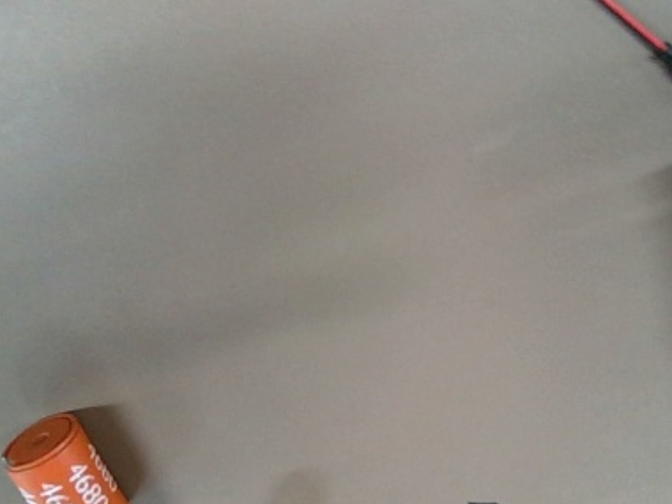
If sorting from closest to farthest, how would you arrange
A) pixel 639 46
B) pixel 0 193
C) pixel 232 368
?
1. pixel 639 46
2. pixel 0 193
3. pixel 232 368

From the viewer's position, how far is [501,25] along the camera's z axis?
0.30 metres

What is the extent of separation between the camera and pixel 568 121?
31.4 centimetres

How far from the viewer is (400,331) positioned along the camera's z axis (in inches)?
14.35

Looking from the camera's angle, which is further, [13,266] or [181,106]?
[13,266]

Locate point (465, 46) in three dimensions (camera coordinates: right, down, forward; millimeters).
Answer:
(57, -90, 303)

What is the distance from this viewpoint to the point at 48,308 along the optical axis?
0.37 meters

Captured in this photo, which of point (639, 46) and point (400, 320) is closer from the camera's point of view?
point (639, 46)

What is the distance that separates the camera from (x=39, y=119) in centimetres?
32.4

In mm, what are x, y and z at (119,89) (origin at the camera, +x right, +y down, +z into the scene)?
(-101, -76, 317)

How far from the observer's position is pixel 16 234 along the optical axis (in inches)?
13.80

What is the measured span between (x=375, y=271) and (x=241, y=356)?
0.09 m

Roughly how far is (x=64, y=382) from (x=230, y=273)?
0.13 m

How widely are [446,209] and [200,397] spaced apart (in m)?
0.17

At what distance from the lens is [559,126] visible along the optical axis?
0.32 m

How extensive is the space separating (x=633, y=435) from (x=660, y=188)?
0.480ft

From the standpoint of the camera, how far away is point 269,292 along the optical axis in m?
0.36

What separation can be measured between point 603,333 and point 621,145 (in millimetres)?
100

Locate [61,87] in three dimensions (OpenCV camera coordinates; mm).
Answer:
(-129, -77, 317)

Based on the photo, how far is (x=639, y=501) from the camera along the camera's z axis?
40.6cm

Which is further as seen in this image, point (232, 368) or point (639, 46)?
point (232, 368)

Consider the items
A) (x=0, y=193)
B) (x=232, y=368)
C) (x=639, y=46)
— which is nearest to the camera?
(x=639, y=46)

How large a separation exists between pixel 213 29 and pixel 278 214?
9.2 cm
